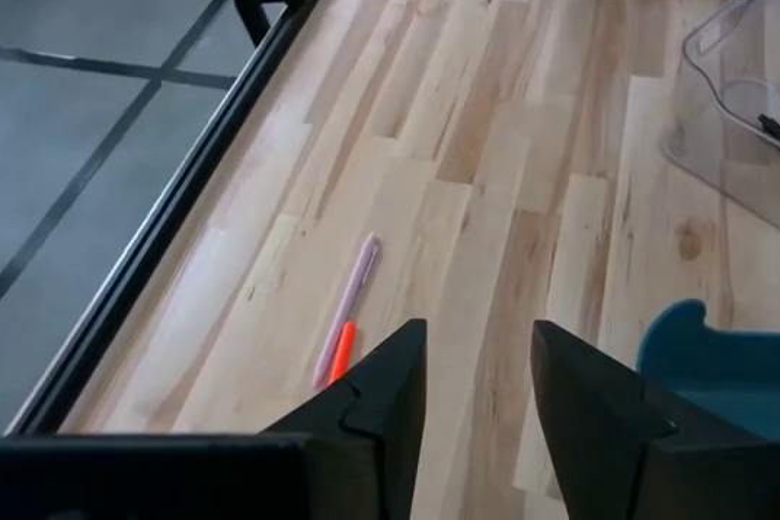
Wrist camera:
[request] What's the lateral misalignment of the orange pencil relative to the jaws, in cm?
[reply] Looks like 9.0 cm left.
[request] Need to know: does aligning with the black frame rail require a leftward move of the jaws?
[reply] yes
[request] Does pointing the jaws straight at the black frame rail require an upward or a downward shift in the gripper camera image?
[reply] Needs to go down.
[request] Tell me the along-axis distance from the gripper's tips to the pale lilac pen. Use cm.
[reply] It's 31.2 cm.
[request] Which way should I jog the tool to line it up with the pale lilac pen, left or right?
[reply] Easy: left.
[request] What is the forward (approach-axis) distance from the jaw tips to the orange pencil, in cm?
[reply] The orange pencil: 23.7 cm.
